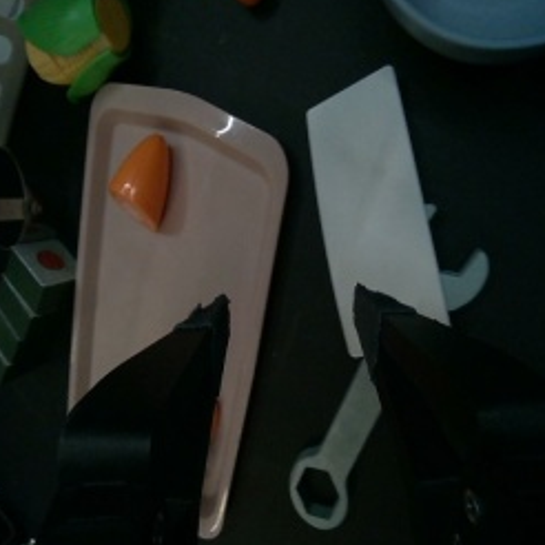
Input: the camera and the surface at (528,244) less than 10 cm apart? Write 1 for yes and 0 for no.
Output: 0
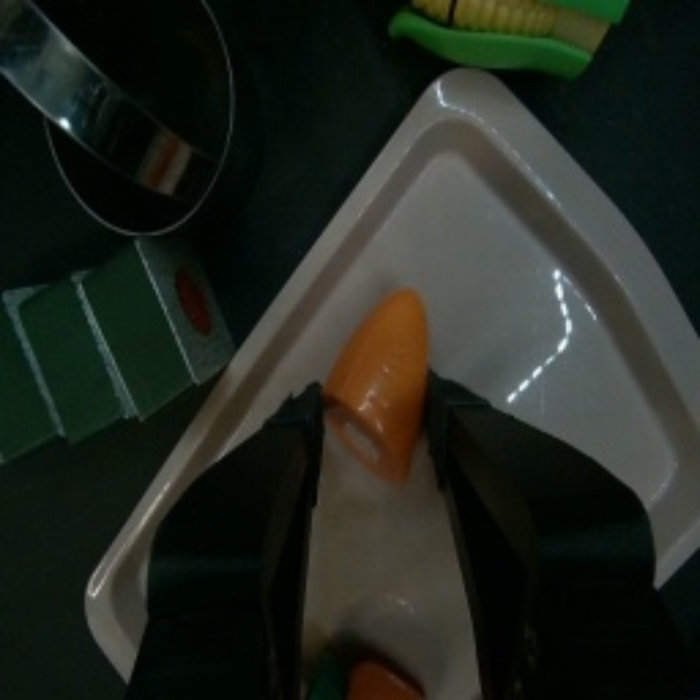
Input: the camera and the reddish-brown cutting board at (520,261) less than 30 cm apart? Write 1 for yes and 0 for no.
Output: 1
